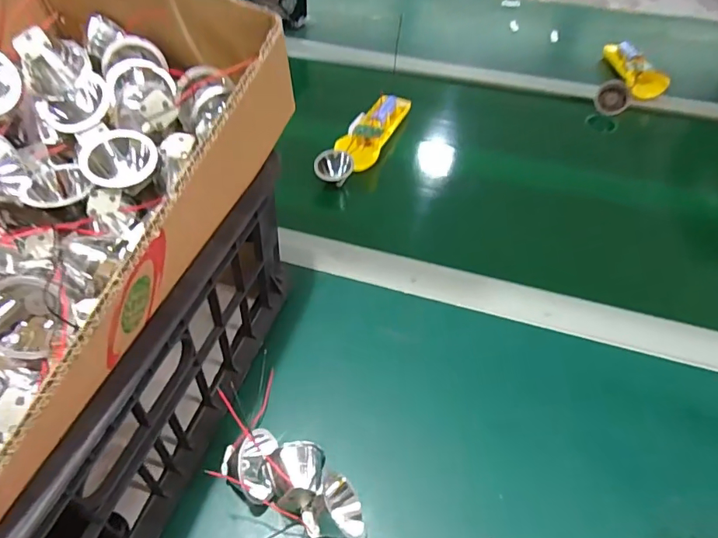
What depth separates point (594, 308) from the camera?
1.429 ft

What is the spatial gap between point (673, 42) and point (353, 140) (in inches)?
30.06

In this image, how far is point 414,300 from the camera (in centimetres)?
44.0

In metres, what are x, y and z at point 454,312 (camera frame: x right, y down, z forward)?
(0.084, 0.038, 0.430)

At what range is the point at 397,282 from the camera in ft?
1.47

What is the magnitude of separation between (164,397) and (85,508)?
66 millimetres

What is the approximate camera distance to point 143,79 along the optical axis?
0.31 meters

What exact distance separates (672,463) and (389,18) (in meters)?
0.98

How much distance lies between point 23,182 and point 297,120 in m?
0.73

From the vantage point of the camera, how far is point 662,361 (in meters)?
0.40

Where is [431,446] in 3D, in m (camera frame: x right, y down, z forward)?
(0.052, 0.128, 0.351)

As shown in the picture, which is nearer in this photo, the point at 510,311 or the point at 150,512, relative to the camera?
the point at 150,512

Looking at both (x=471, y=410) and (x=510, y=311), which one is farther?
(x=510, y=311)

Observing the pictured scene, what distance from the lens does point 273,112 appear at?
326 mm

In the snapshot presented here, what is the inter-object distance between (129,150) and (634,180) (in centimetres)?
108.0

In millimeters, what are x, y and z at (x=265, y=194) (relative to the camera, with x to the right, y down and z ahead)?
(-66, -53, 334)

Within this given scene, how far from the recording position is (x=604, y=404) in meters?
0.37

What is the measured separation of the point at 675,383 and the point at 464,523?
20.7 cm

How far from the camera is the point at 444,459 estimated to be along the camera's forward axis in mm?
342

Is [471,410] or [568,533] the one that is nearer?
[568,533]

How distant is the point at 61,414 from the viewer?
0.629ft

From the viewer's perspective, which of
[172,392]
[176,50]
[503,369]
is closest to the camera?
[172,392]

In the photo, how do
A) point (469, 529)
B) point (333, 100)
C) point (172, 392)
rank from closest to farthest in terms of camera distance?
point (172, 392), point (469, 529), point (333, 100)
